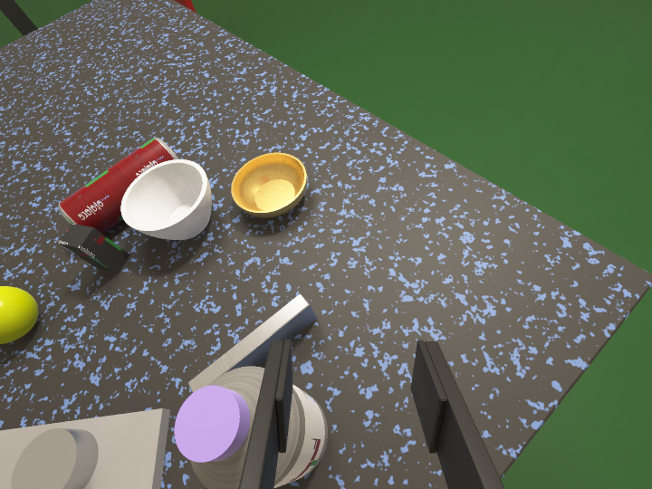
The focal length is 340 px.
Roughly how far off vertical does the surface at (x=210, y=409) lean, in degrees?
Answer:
90°
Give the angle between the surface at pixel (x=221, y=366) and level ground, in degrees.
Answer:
0°
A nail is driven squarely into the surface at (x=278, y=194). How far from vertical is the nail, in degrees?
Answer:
0°
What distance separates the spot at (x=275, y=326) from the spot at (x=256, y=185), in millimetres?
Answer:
191 millimetres
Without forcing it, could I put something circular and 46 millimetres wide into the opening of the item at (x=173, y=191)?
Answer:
yes
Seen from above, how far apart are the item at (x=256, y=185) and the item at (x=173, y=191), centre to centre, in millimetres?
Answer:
106 millimetres
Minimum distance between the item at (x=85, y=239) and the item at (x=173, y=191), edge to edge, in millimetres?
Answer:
27 millimetres
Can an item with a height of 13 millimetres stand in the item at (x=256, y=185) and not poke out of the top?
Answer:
yes
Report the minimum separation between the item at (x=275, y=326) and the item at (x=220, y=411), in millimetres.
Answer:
26 millimetres
